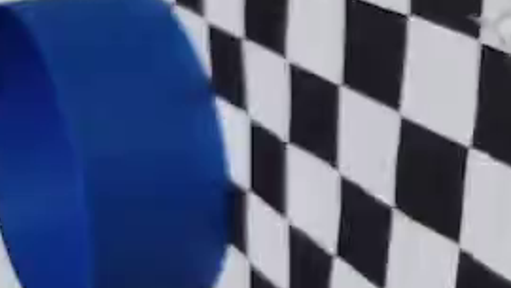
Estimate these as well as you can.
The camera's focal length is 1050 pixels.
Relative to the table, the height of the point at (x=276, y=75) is 0 millimetres.
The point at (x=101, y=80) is 26 millimetres above the table.
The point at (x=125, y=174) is 27 millimetres above the table.
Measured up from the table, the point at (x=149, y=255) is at 21 millimetres.
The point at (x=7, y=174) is 29 millimetres above the table.
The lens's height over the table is 124 millimetres.
